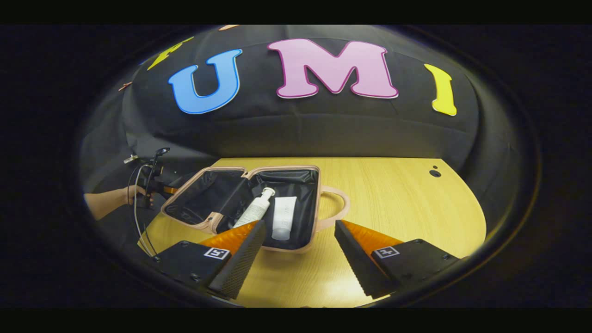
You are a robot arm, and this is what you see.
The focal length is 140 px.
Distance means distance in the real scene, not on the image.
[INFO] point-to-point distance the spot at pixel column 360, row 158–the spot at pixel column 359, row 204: 26.2cm.
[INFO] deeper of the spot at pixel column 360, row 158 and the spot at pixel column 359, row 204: The spot at pixel column 360, row 158.
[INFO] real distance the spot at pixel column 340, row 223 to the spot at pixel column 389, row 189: 35.2cm.
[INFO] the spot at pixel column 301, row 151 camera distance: 55.2cm.
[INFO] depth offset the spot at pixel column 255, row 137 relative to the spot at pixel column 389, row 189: 12.8cm.
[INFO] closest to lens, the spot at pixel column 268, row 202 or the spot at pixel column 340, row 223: The spot at pixel column 340, row 223.
